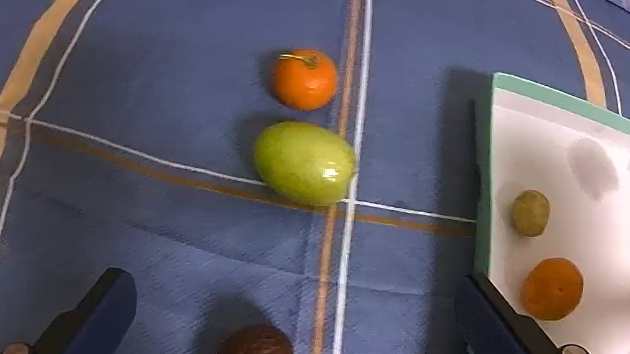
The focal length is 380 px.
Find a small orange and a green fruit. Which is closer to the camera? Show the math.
Small orange: at (304, 82), depth ≈ 20.3 cm
Green fruit: at (300, 160), depth ≈ 17.6 cm
Comparison: 17.6 < 20.3
Closer: green fruit
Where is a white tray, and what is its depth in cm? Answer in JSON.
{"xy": [546, 144], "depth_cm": 22.3}
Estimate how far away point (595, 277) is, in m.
0.186
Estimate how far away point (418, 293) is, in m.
0.184
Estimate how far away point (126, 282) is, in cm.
9.5
